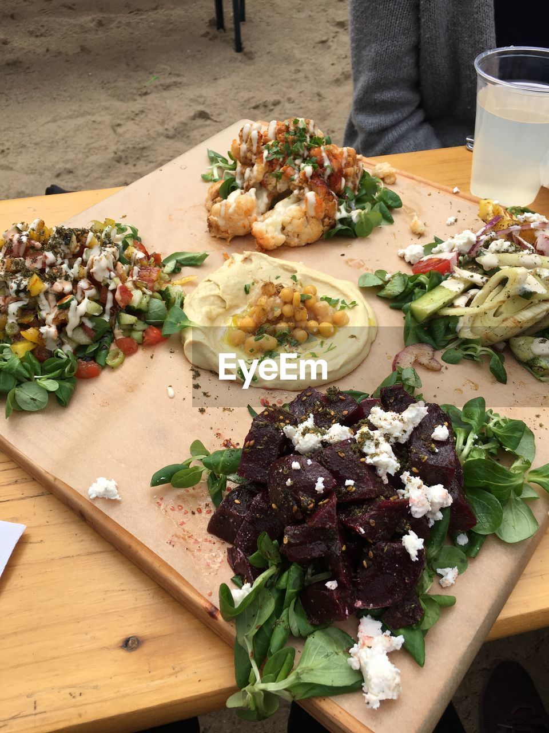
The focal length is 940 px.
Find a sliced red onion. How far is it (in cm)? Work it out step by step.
Location: (417, 356)
Endpoints: (394, 357), (439, 361)
Size in the image = √((439 − 394)² + (361 − 357)²) = 45 px
Real size ≈ 2.7 cm
Distance from the camera = focal length × real size / size in the image = 940 × 2.7 / 45 = 56.4 cm
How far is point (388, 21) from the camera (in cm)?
72.8
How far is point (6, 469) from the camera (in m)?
0.526
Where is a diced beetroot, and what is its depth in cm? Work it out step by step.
Location: (378, 519)
Endpoints: (341, 520), (426, 522)
Size in the image = √((426 − 341)² + (522 − 520)²) = 85 px
Real size ≈ 4.1 cm
Distance from the camera = focal length × real size / size in the image = 940 × 4.1 / 85 = 45.3 cm
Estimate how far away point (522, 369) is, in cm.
57.0
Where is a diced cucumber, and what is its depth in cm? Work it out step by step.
Location: (436, 300)
Endpoints: (412, 314), (470, 280)
Size in the image = √((470 − 412)² + (314 − 280)²) = 67 px
Real size ≈ 4.2 cm
Distance from the camera = focal length × real size / size in the image = 940 × 4.2 / 67 = 58.9 cm
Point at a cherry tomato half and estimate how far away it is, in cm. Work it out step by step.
Location: (433, 265)
Endpoints: (412, 267), (454, 263)
Size in the image = √((454 − 412)² + (267 − 263)²) = 42 px
Real size ≈ 2.8 cm
Distance from the camera = focal length × real size / size in the image = 940 × 2.8 / 42 = 62.7 cm
